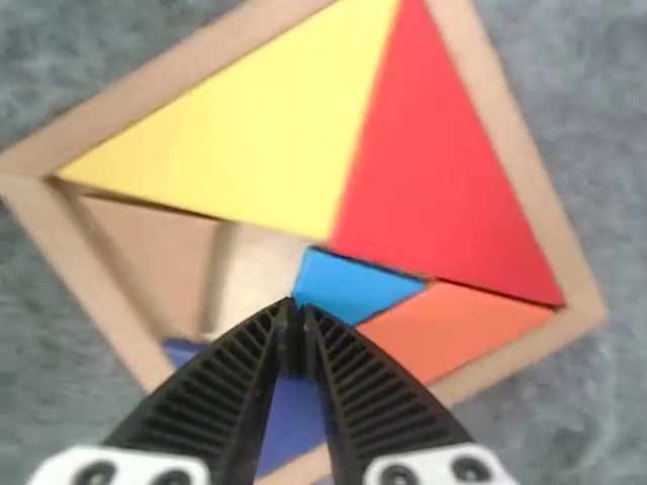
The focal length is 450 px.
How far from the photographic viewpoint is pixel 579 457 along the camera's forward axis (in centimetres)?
14.9

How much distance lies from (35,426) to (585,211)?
0.172m

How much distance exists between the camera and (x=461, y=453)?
7.7 centimetres

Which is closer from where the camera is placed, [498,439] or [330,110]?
[330,110]

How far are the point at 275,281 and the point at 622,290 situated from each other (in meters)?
0.104

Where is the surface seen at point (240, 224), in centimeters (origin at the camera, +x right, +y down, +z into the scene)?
(-2.6, -0.5, 12.4)

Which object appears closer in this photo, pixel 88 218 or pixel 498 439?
pixel 88 218

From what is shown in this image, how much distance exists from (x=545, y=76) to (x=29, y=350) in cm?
16.1

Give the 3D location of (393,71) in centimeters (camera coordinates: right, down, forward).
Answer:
(1.5, -4.3, 11.5)

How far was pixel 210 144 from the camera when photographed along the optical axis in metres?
0.114

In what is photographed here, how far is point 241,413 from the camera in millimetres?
87

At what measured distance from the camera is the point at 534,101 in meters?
0.125

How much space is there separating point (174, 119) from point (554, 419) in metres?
0.143

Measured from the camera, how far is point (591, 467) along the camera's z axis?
0.150 metres

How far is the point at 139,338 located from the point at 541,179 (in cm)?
11.6

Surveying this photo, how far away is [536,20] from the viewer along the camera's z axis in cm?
12.1

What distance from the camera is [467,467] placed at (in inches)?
3.01

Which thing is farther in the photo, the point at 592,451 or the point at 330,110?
the point at 592,451

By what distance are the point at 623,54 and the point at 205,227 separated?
122mm

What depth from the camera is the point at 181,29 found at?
0.114 m

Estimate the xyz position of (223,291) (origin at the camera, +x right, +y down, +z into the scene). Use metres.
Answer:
(-0.031, 0.014, 0.128)
